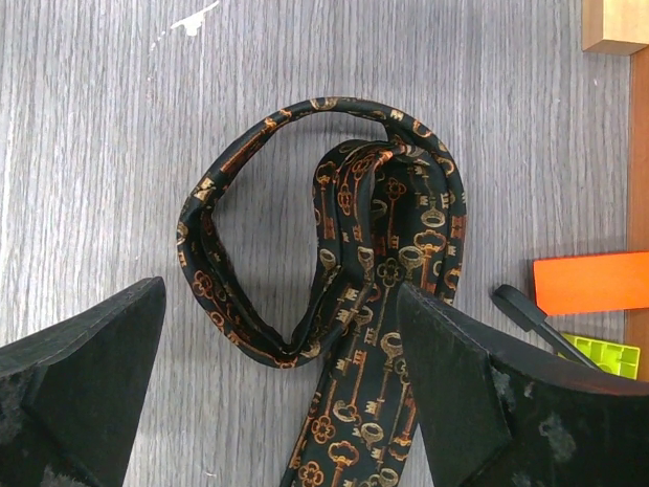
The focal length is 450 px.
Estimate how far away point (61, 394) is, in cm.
8.3
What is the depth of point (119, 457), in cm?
11.2
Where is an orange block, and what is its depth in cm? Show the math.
Location: (596, 283)
Endpoints: (596, 254), (600, 311)
Span in pixels = sqrt((600 - 596)^2 + (311 - 254)^2) = 57 px
Physical span ≈ 2.4 cm
Distance from the camera = focal length * physical span / span in pixels = 450 * 2.4 / 57 = 18.9 cm
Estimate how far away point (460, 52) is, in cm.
20.9
